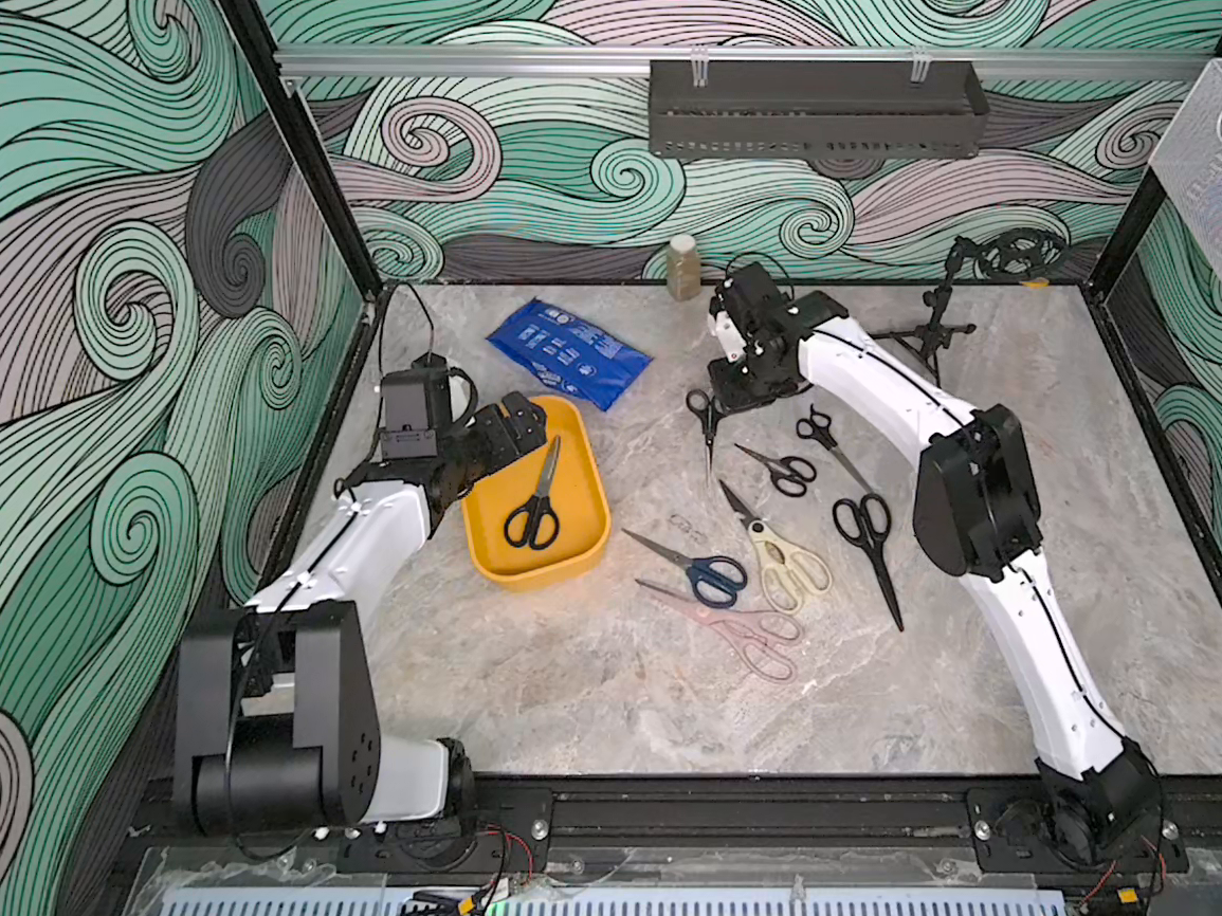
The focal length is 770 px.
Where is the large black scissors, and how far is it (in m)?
(864, 523), 0.968 m
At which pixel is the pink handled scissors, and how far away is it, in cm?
(762, 637), 87.1 cm
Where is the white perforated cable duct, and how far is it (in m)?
(183, 914), 0.706 m
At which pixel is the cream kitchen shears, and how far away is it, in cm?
(786, 569), 92.0 cm
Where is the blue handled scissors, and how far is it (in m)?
(715, 580), 0.911 m
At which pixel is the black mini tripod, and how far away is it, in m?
(1018, 256), 0.932 m
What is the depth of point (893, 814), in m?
0.773
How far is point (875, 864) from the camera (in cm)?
73.4
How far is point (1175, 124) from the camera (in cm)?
93.1
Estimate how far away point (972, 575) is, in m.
0.646
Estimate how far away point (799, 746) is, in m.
0.802
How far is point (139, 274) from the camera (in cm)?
77.3
